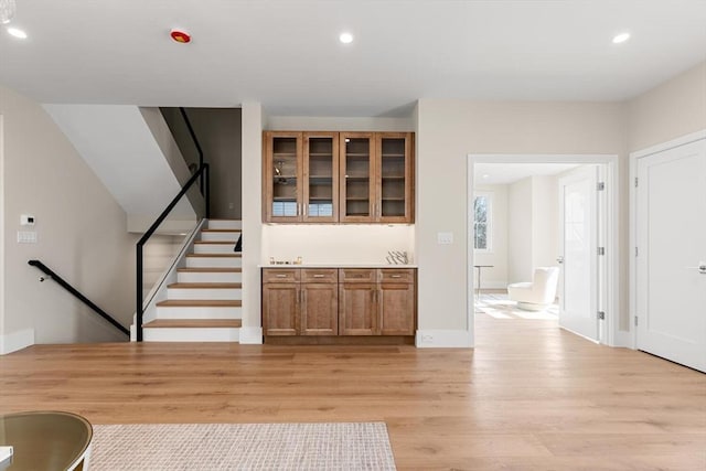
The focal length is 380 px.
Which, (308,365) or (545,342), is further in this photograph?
(545,342)

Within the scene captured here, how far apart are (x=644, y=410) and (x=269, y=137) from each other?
170 inches

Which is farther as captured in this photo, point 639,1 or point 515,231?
point 515,231

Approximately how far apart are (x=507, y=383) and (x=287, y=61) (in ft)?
11.2

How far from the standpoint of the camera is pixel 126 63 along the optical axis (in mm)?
3402

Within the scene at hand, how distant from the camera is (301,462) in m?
2.03

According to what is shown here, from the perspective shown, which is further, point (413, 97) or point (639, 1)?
point (413, 97)

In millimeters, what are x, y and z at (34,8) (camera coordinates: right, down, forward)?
(-2183, -1559, 2574)

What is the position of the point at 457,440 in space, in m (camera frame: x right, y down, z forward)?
(0.63, 1.23, 2.25)

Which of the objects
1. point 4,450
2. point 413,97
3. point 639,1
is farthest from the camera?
point 413,97

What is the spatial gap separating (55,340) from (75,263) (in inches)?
38.8

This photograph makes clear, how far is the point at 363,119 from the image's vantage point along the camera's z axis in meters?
4.89

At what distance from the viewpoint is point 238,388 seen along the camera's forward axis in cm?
304

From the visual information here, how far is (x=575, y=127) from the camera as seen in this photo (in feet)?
14.3

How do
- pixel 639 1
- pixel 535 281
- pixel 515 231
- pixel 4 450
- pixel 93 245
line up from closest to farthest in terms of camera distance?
pixel 4 450 < pixel 639 1 < pixel 93 245 < pixel 535 281 < pixel 515 231

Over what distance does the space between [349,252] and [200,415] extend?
2.85 metres

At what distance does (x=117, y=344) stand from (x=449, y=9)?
4.72 meters

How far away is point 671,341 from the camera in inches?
148

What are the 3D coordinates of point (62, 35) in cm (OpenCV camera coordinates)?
(-226, -156, 292)

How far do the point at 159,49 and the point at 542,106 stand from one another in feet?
13.2

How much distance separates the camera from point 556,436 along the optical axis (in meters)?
2.31

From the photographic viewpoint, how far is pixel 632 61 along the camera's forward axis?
11.0ft

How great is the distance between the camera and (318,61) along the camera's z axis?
3.35 metres
